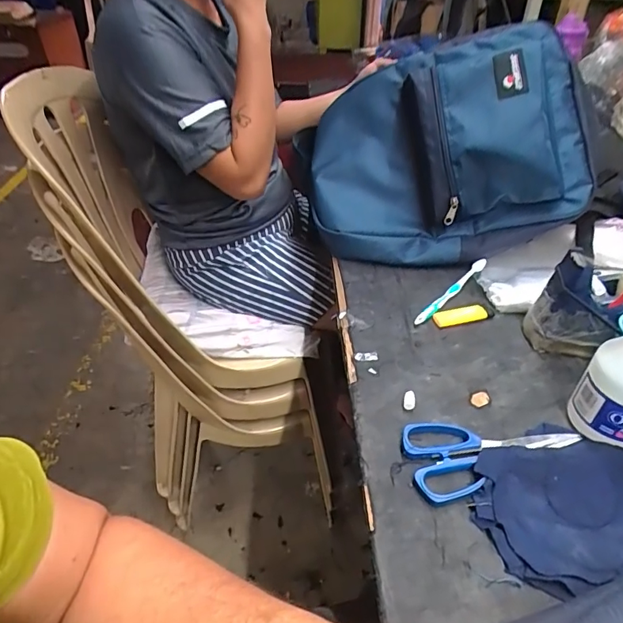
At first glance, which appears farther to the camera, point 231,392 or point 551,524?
point 231,392

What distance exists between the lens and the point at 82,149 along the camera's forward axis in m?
0.843

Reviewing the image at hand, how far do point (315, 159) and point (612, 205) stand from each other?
565 mm

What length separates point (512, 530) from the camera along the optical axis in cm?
39.7

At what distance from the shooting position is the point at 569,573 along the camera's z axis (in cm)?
37.1

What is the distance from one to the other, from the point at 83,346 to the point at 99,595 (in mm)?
1725

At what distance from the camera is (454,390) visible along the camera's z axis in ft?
1.720

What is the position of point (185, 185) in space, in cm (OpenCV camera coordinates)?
(-20.4, -20.3, 74.4)

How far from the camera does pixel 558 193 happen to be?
0.647 metres

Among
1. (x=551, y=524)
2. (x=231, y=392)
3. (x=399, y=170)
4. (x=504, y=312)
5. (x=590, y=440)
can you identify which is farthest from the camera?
(x=231, y=392)

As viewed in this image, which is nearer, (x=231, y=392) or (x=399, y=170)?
(x=399, y=170)

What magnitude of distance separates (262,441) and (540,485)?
2.102ft

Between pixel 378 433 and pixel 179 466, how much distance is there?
73.0 centimetres

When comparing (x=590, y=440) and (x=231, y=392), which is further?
(x=231, y=392)

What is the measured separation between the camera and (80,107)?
34.76 inches

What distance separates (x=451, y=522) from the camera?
0.408 meters

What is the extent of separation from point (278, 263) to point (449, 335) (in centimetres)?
36.2

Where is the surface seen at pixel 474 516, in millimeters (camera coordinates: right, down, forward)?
(145, 181, 409)

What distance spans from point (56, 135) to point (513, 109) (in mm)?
735

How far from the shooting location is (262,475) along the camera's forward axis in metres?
1.377

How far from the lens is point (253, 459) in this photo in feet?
4.603

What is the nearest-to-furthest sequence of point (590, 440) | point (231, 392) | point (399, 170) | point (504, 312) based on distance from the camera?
1. point (590, 440)
2. point (504, 312)
3. point (399, 170)
4. point (231, 392)

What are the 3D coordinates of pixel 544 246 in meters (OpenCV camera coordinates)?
(0.370, -0.103, 0.732)
